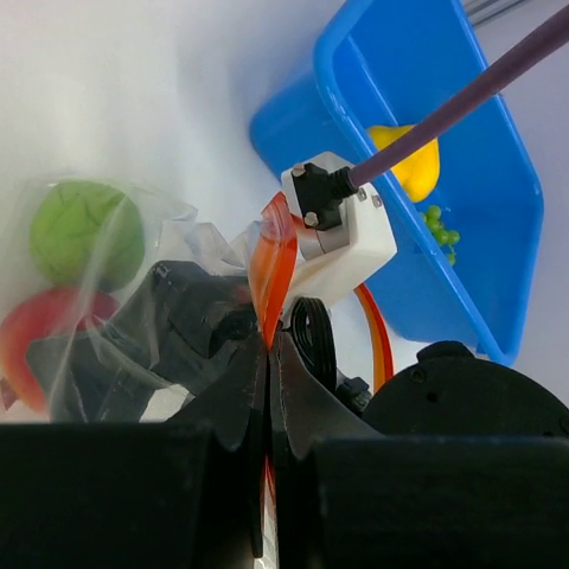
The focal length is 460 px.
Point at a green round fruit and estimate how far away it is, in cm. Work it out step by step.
Pixel: (84, 219)
Endpoints: (30, 228), (143, 239)
Apparent size = √((143 - 30)² + (239 - 228)²) = 114 px
Physical size ≈ 7.5 cm
Distance from the camera = focal length · physical size / apparent size = 460 · 7.5 / 114 = 30.3 cm
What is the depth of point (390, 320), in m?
0.555
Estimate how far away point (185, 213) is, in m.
0.379
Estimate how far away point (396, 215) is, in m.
0.395
